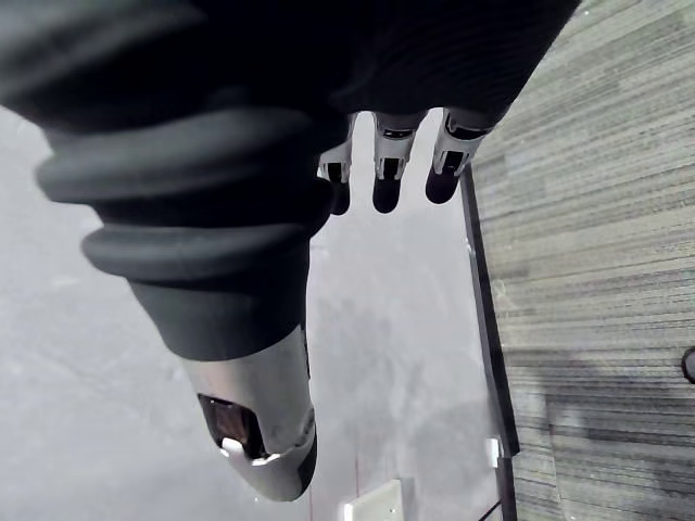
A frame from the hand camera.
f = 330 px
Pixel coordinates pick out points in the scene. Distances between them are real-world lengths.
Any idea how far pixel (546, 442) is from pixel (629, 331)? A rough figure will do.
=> 23 cm or so.
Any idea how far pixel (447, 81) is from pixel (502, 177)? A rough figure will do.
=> 72 cm or so.
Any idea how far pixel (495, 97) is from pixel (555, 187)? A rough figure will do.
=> 66 cm or so.
